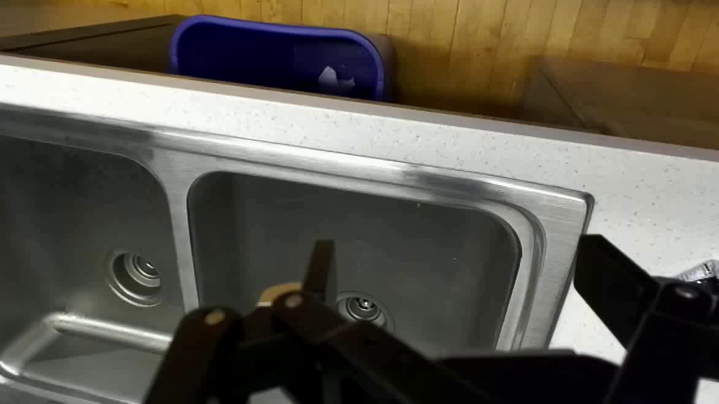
Can you tell how far the packet @ (713, 272) is from the camera? Report lengths in metres.
0.392 meters
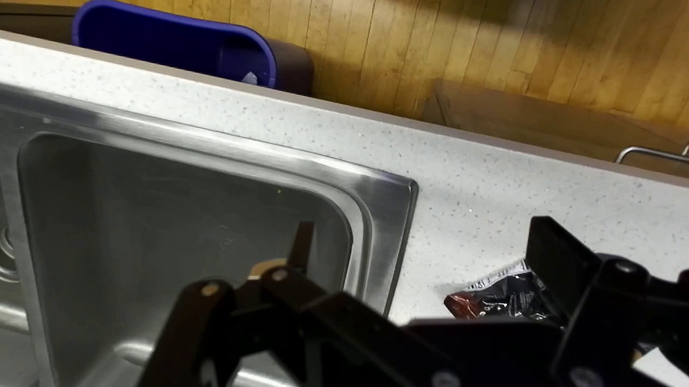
Can you tell how far the spot at pixel (443, 208) is from the camera? Report lengths in metres.
0.347 meters
